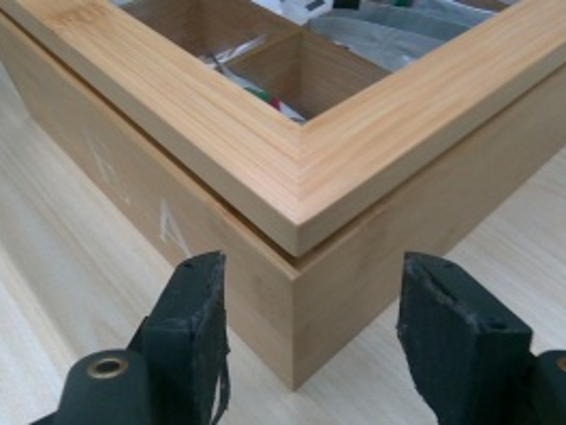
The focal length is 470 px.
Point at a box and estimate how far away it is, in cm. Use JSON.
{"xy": [319, 197], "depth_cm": 10.1}
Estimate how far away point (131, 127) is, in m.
0.148
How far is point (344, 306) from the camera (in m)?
0.151
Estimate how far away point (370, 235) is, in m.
0.128
